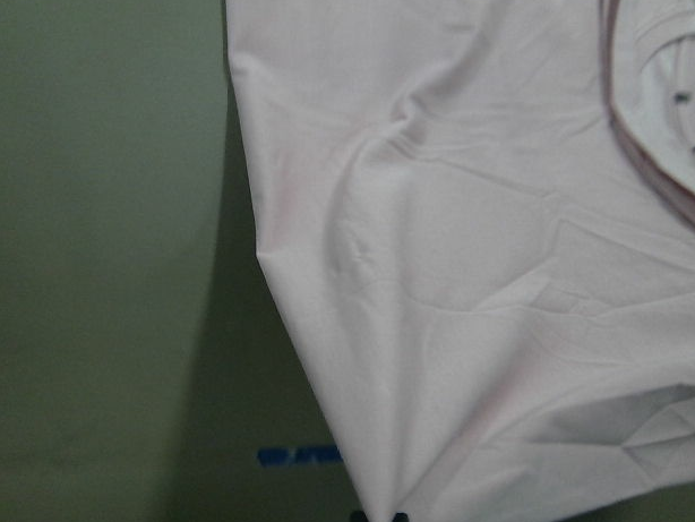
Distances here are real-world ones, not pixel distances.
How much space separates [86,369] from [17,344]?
0.039 m

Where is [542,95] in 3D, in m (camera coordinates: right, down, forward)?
(0.141, -0.119, 0.380)

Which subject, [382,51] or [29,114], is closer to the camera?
[29,114]

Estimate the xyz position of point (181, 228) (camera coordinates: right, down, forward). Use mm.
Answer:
(-100, -20, 315)

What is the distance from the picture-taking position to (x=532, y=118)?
0.377 metres

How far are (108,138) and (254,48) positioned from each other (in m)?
0.105

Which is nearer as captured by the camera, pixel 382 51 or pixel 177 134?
pixel 177 134

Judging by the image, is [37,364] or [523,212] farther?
[523,212]

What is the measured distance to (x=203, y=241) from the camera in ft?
1.042

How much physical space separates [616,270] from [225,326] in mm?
257

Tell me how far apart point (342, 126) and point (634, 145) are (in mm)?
223

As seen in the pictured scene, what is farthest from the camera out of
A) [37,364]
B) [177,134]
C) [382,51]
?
[382,51]

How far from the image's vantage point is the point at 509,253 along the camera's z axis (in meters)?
0.335

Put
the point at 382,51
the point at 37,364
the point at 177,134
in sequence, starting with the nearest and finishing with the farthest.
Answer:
the point at 37,364 → the point at 177,134 → the point at 382,51

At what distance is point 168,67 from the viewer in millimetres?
320

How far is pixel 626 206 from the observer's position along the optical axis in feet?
1.240

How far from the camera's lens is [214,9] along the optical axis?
0.329 m

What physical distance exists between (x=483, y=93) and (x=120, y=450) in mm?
323

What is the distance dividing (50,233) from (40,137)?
56mm

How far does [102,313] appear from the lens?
301mm

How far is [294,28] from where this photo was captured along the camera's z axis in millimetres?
339

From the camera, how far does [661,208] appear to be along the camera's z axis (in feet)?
1.267

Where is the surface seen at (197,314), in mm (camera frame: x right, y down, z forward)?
(-90, 32, 314)
